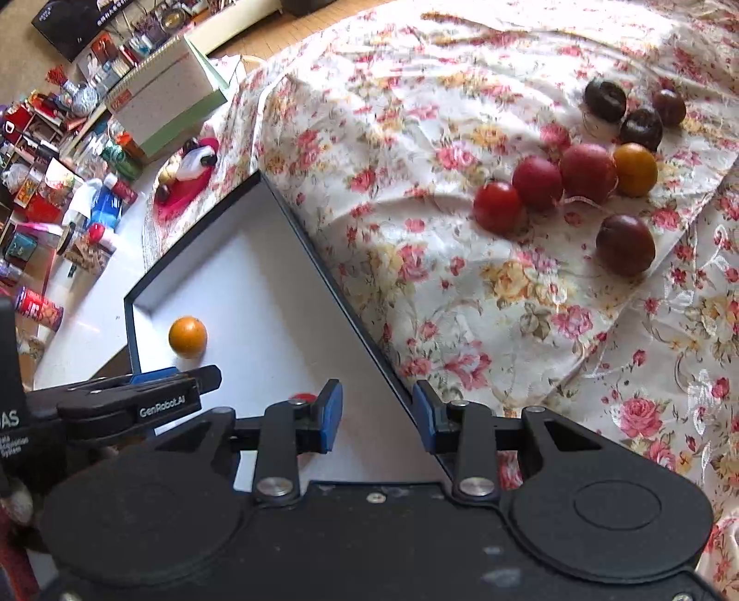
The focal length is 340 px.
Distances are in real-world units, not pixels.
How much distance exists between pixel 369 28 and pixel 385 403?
0.602 metres

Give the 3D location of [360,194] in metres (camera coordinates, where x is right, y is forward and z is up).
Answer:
(-0.014, 0.257, 0.085)

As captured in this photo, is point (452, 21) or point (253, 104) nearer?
point (452, 21)

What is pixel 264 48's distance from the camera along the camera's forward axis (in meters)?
1.514

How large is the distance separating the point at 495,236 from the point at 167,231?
0.576 meters

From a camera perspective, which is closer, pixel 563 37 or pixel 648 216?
pixel 648 216

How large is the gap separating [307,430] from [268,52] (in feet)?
6.726

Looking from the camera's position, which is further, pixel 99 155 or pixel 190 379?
pixel 99 155

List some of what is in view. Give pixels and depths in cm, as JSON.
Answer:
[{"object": "floral tablecloth", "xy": [416, 116], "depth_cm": 26.3}]

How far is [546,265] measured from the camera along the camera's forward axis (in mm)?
196

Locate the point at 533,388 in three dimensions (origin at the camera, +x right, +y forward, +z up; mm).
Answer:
(83, 167, -45)

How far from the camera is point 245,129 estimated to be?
0.472 m

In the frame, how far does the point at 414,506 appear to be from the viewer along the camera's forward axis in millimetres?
53

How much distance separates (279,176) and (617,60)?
1.253 feet

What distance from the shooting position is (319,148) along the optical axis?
300 mm

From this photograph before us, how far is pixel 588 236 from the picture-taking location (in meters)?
0.194

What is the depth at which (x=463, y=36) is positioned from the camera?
31.4 cm

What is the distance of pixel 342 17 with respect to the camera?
138.0cm
